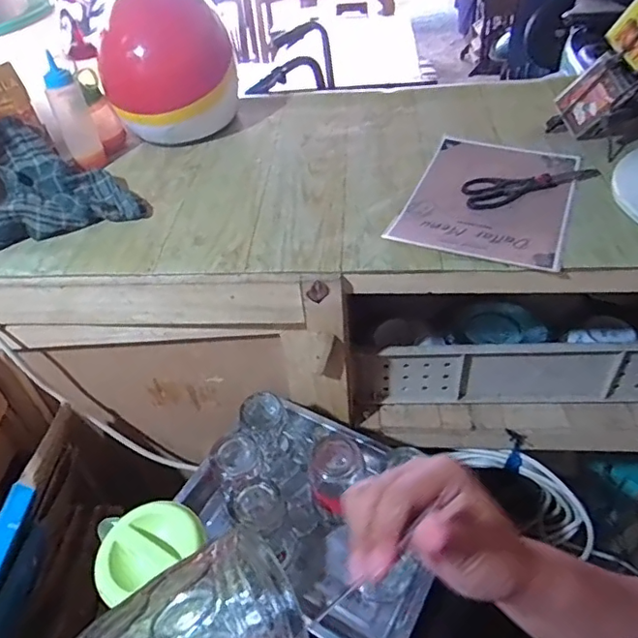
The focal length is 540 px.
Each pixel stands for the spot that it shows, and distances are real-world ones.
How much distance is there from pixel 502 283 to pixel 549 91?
46.3 cm

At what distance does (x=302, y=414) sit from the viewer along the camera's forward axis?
86.1 centimetres

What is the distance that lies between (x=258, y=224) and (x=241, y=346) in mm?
188

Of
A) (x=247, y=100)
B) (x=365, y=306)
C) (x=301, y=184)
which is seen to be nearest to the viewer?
(x=301, y=184)

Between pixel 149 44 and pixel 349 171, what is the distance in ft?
1.332

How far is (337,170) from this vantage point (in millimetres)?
871

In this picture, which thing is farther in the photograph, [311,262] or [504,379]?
[504,379]

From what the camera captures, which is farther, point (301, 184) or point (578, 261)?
point (301, 184)

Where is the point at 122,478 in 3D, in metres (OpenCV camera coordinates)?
(-0.402, 0.325, 1.108)

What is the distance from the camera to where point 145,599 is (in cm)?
28.7

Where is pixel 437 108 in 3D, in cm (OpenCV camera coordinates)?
(21.7, -38.8, 99.3)

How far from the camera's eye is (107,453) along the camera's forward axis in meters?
1.077

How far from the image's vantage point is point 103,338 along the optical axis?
2.677 feet

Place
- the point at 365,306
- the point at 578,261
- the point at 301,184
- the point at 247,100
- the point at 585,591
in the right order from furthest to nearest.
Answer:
the point at 247,100
the point at 365,306
the point at 301,184
the point at 578,261
the point at 585,591

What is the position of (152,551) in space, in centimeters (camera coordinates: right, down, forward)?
(-16.8, 23.4, 55.2)

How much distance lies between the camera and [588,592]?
340mm

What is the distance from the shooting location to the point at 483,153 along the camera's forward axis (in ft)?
2.855

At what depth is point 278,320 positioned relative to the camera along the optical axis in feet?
2.427

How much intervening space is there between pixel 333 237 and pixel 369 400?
1.076 feet

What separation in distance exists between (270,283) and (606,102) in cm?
57.3

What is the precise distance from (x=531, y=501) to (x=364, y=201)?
0.756 meters

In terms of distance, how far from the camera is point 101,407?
938 millimetres
